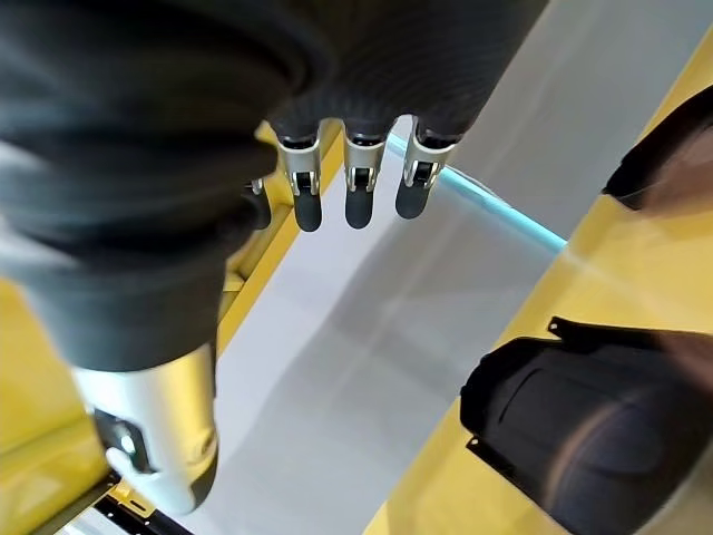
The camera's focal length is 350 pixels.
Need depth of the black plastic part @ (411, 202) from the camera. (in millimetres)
162 millimetres.
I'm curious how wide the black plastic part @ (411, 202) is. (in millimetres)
13 millimetres.
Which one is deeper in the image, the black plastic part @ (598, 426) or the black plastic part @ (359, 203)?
The black plastic part @ (598, 426).
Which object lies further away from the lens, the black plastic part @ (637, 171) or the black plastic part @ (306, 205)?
The black plastic part @ (637, 171).
